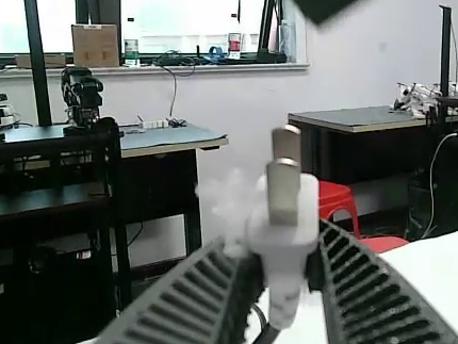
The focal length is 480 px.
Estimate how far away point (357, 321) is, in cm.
9.2
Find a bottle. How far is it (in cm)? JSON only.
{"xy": [235, 47], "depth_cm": 187.5}
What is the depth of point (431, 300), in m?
0.44
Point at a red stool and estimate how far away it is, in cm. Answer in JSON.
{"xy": [337, 198], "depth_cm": 148.3}
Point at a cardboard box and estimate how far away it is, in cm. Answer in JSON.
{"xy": [95, 44], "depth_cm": 152.7}
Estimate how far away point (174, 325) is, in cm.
8.8
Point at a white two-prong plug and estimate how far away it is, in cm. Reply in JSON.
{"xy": [279, 216], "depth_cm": 11.4}
